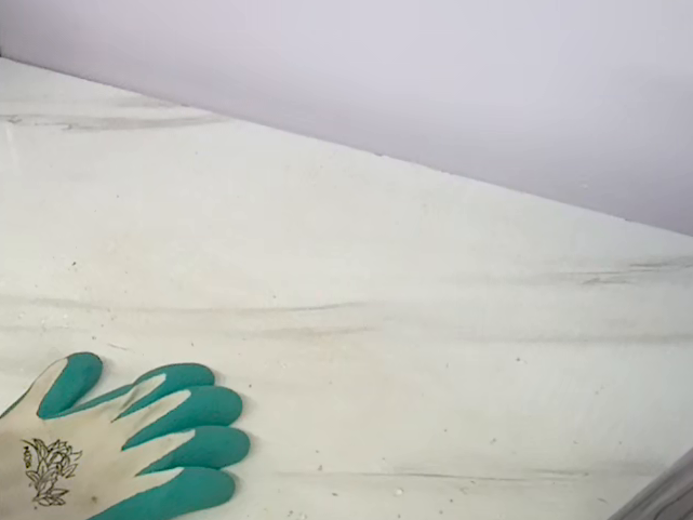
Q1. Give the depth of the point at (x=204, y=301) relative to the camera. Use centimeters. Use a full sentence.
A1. From the viewpoint of this photo, the point at (x=204, y=301) is 51.3 cm away.

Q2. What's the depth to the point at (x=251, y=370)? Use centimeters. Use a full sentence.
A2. The point at (x=251, y=370) sits 47.2 cm from the camera.

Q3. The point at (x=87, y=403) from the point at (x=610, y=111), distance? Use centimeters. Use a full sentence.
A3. The segment joining the point at (x=87, y=403) and the point at (x=610, y=111) has a length of 39.8 cm.

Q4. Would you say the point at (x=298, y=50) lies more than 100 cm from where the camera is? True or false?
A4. false

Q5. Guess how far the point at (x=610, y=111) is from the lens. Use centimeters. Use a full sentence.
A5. From where the picture was taken, the point at (x=610, y=111) is about 60.7 cm away.

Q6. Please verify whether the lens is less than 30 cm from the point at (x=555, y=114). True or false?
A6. false

